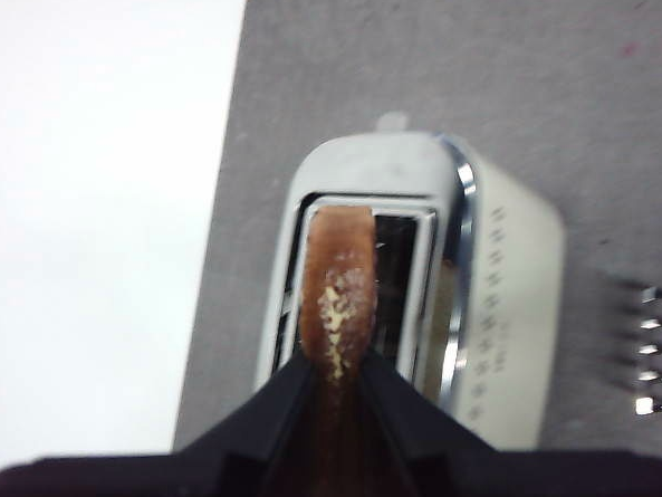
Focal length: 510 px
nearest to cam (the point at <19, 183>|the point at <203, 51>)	point at <19, 183>
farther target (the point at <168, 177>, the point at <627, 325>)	point at <168, 177>
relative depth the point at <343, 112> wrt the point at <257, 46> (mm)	-129
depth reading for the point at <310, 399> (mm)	109
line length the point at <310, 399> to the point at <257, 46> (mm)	716
